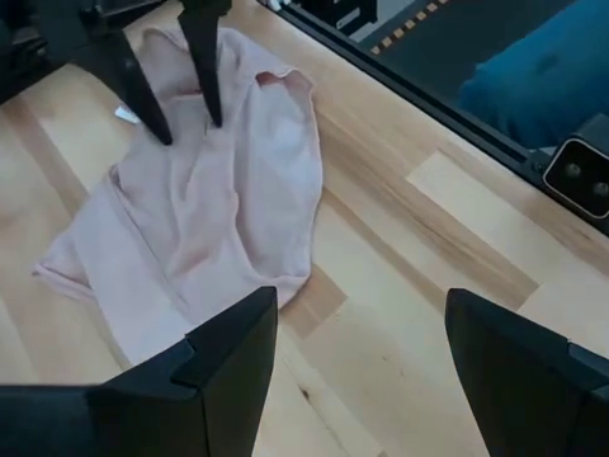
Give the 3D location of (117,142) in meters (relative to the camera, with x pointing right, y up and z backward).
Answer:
(-0.155, 0.071, -0.348)

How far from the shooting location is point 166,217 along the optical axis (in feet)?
0.992

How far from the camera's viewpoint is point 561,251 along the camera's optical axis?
241 mm

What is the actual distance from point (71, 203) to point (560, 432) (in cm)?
34.9

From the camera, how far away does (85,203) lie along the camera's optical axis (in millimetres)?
320

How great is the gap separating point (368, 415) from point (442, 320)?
0.224 ft

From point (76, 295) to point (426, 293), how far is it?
0.766 ft

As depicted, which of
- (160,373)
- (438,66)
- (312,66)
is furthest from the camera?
(438,66)

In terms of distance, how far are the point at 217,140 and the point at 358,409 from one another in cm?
20.5

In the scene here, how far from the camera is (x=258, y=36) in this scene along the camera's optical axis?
0.381 metres

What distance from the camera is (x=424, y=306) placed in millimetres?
242

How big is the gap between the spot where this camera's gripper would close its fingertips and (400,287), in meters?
0.148

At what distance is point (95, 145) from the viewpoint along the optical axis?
1.151 ft

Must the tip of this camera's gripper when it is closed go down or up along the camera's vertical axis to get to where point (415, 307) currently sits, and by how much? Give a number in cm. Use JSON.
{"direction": "down", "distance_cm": 2.7}

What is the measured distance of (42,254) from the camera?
0.307m

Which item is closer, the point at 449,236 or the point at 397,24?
the point at 449,236

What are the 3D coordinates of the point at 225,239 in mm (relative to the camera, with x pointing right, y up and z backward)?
(-54, -7, -287)

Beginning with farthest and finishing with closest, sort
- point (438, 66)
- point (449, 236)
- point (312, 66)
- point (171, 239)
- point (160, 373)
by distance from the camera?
point (438, 66) → point (312, 66) → point (171, 239) → point (449, 236) → point (160, 373)

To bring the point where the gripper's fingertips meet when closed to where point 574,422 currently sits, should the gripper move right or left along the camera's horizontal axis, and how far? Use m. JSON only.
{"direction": "right", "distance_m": 0.023}

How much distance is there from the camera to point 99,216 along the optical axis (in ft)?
1.011

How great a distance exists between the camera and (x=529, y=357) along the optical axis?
6.6cm

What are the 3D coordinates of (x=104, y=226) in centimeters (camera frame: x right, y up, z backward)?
(-14.5, 0.1, -30.5)

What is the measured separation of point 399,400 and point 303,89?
9.67 inches

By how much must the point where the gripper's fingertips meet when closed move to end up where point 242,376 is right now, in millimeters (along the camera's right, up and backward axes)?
(-27, -7, 34)

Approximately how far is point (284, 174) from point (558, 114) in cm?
54.0

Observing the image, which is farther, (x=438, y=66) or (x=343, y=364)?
(x=438, y=66)
